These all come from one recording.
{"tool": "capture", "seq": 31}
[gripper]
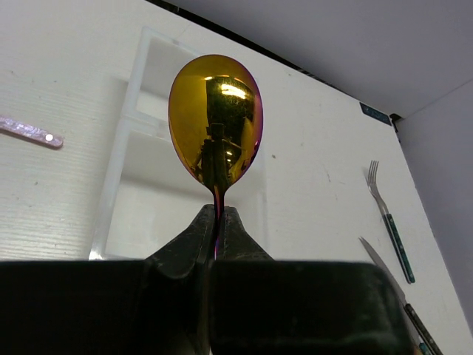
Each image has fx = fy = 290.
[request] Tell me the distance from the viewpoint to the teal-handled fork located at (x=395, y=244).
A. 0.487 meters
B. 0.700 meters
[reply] A.
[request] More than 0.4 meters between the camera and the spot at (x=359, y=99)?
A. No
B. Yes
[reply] B.
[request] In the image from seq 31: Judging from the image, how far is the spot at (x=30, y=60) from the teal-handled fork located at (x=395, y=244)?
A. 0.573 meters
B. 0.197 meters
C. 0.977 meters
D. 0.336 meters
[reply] A.
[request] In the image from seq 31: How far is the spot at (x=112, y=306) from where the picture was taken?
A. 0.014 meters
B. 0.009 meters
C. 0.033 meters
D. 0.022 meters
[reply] C.
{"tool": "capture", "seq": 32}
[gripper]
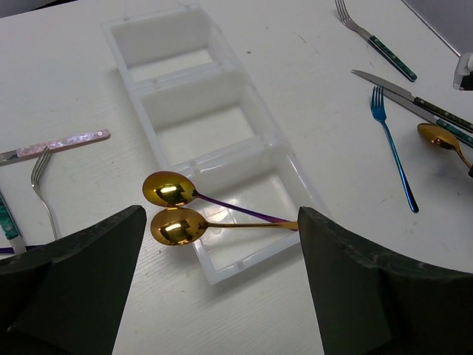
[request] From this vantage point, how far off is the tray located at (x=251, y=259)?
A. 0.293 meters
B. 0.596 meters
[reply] A.
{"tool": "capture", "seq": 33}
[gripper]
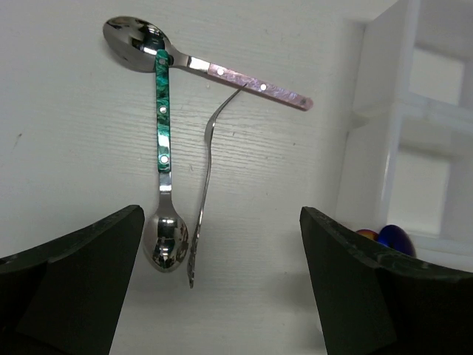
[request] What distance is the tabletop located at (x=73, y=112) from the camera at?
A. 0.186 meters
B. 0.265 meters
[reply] B.
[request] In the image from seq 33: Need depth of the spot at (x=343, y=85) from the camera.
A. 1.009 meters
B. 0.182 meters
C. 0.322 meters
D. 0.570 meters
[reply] C.
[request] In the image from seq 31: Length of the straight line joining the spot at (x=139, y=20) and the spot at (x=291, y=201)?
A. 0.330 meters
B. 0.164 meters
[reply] A.
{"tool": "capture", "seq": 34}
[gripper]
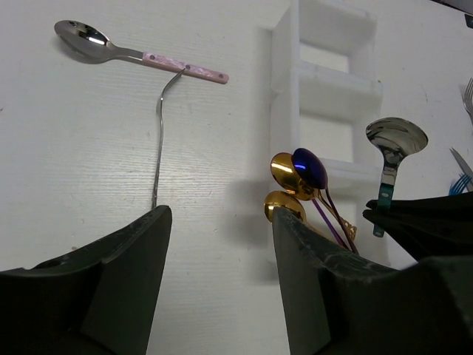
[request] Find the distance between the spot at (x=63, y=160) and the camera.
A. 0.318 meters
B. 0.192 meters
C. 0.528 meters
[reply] A.
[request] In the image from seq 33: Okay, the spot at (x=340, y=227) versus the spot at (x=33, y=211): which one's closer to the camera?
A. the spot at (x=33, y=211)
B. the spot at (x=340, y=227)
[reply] B.
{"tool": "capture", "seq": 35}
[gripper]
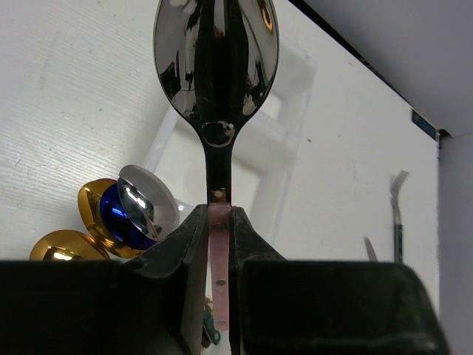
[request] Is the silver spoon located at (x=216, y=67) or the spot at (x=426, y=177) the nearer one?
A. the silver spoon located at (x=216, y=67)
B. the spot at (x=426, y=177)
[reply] A.
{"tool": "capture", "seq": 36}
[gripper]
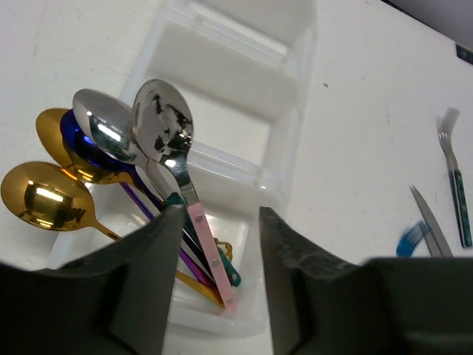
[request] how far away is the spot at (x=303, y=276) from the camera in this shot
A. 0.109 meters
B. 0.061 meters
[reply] B.
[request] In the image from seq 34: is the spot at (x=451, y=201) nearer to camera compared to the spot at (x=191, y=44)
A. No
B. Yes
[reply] B.
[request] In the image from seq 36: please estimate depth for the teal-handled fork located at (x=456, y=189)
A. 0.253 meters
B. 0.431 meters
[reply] B.
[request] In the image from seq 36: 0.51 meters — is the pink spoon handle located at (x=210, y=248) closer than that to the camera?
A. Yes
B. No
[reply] A.
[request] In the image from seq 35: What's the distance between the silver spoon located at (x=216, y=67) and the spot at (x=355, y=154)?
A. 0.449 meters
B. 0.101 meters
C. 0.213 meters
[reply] A.
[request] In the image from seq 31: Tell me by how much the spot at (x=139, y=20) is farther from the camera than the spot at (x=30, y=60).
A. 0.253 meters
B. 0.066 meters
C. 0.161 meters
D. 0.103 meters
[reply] D.
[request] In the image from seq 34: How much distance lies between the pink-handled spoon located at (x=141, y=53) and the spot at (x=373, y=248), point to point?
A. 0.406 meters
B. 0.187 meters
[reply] A.
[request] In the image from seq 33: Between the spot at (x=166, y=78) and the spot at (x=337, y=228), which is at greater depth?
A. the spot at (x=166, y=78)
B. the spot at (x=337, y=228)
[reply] A.
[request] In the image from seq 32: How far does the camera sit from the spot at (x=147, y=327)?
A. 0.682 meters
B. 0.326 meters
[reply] B.
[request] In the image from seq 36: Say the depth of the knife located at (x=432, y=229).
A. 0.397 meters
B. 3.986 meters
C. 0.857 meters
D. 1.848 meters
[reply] A.
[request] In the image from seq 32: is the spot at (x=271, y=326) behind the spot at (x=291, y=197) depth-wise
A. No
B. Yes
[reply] A.
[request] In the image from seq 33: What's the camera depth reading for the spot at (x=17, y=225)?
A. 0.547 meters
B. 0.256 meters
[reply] B.
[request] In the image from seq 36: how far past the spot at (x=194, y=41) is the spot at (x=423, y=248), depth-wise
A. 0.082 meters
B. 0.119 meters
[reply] B.
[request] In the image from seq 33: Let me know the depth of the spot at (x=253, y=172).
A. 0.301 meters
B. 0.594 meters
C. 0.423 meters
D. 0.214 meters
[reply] A.
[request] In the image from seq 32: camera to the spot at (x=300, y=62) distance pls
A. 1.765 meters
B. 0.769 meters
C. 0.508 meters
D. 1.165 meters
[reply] C.
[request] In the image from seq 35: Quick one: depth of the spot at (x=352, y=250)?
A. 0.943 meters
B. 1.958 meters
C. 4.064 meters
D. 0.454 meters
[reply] D.
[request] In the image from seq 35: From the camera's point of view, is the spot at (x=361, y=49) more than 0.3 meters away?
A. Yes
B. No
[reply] A.
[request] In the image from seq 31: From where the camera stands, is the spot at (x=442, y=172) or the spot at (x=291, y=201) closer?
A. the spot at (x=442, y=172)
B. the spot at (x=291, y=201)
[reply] B.
